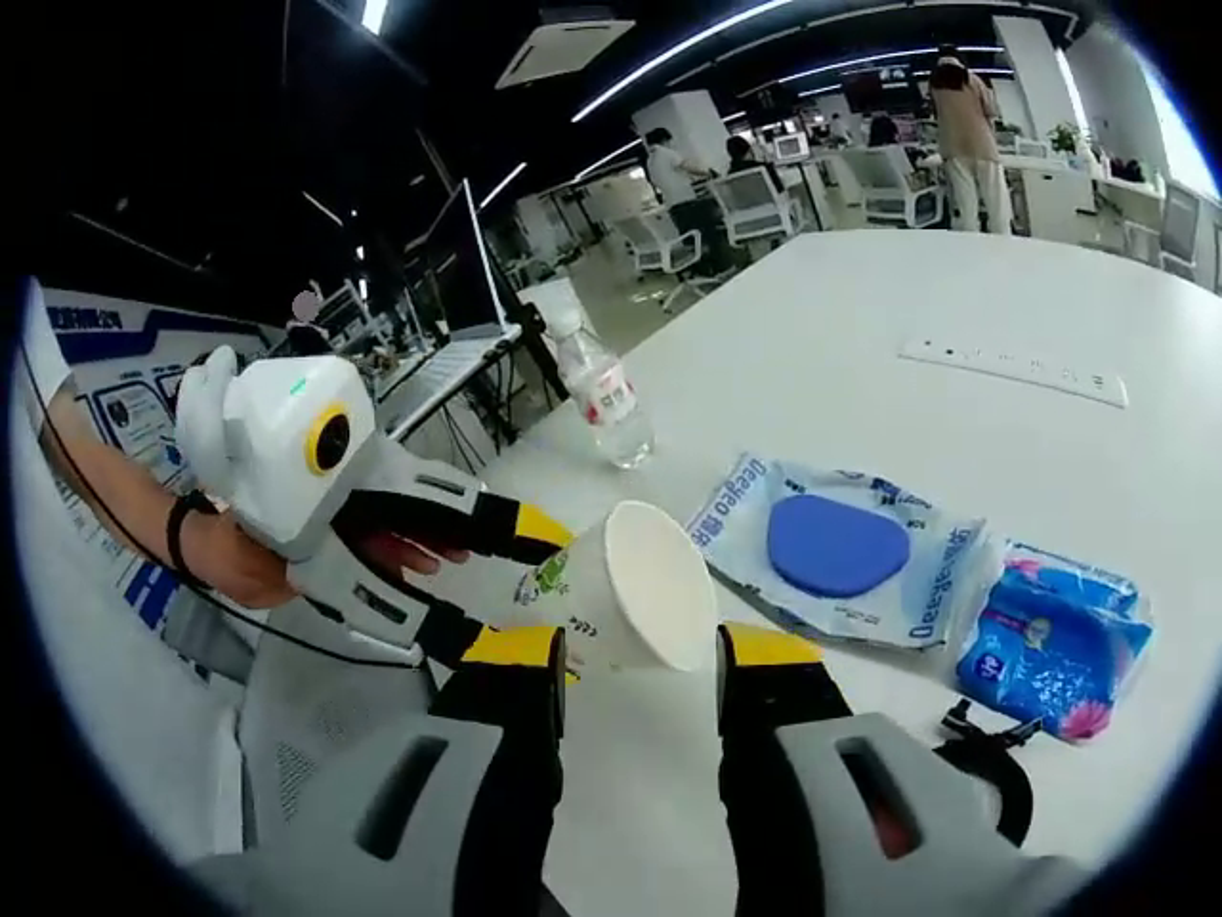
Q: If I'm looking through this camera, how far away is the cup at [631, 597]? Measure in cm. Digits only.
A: 13.2
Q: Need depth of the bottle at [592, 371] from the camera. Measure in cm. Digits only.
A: 36.5
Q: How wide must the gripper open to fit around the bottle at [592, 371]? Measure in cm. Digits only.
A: 5.2
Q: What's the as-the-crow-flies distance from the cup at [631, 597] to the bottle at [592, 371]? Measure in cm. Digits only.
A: 26.5
